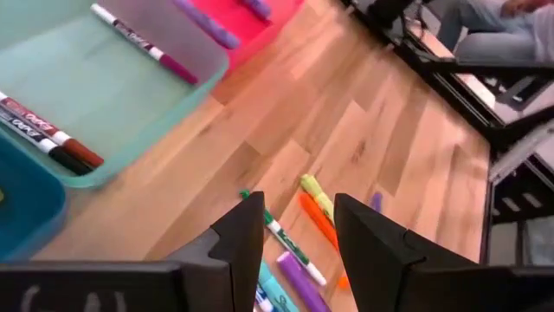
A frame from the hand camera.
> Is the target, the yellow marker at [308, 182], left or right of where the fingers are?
Right
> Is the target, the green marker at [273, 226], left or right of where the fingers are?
Left
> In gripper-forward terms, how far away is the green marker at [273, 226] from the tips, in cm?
16.3 cm
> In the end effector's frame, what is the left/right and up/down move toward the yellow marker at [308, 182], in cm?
Right: 2.5 cm / down: 8.8 cm
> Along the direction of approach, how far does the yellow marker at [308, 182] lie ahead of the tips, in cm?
21.3 cm
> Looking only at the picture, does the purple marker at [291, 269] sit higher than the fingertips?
No
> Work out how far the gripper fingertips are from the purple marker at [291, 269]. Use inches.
7.9 in
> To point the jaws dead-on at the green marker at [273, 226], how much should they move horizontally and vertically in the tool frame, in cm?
Left: 1.6 cm / down: 11.7 cm
